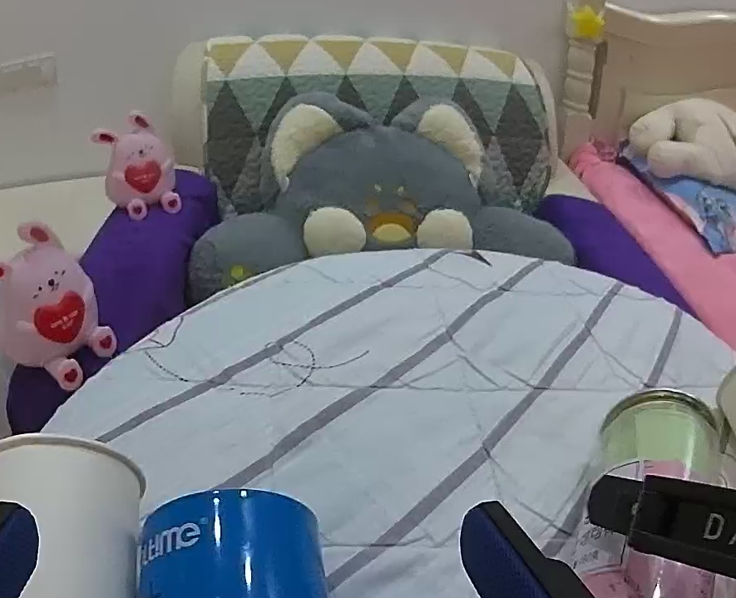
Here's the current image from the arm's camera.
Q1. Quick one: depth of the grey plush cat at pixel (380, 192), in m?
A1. The depth is 0.812 m.

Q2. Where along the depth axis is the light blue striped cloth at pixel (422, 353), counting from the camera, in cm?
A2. About 30.7 cm from the camera.

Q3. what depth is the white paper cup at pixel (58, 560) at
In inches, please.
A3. Roughly 4.8 in from the viewpoint.

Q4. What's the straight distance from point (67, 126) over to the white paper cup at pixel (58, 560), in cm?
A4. approx 119.3 cm

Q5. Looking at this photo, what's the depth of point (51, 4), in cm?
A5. Close to 84.2 cm.

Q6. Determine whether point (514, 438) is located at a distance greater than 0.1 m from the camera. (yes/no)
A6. Yes

